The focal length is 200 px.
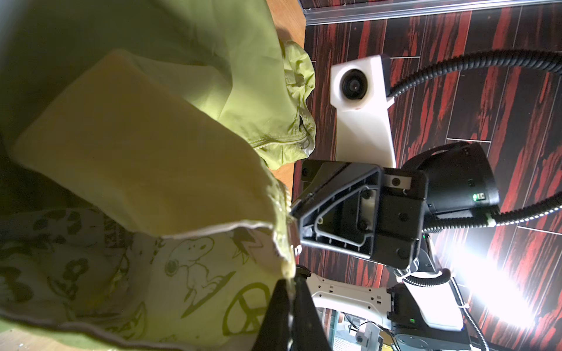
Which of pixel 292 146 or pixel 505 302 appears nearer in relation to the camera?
pixel 292 146

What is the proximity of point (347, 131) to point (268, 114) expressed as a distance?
9.05 inches

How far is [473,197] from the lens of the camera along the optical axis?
175 mm

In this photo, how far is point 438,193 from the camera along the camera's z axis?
0.189m

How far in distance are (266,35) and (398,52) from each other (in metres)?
0.562

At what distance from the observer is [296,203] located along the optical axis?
114 mm

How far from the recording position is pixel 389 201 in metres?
0.147

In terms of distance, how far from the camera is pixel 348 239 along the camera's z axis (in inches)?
5.60

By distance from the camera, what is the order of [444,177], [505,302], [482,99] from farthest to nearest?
1. [505,302]
2. [482,99]
3. [444,177]

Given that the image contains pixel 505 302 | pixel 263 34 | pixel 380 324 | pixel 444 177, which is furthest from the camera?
pixel 505 302

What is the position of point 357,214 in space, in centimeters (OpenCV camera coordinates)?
(4.9, 2.4, 14.3)

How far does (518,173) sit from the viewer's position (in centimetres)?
57.5

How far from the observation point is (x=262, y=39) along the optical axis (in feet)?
0.872

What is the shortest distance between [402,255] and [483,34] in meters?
0.766

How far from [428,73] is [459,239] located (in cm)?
73.5

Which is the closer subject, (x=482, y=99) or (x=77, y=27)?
(x=77, y=27)

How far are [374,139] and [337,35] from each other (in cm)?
69.1

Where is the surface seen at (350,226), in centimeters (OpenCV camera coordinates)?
(4.5, 3.3, 14.5)

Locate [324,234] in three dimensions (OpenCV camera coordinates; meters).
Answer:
(0.020, 0.031, 0.117)

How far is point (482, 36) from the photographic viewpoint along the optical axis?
0.560m

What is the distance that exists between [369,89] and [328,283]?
1.539ft

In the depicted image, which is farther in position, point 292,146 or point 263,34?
point 292,146

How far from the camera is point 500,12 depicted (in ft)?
1.777
